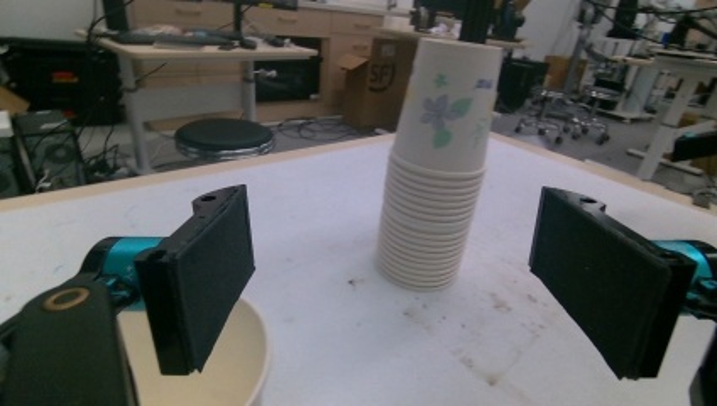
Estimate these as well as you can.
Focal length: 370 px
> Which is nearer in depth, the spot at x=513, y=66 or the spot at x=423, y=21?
spot at x=423, y=21
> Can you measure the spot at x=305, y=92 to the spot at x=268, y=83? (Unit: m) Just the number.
0.3
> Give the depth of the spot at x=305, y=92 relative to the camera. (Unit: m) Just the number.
2.9
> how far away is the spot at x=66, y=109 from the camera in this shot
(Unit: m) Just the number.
2.2
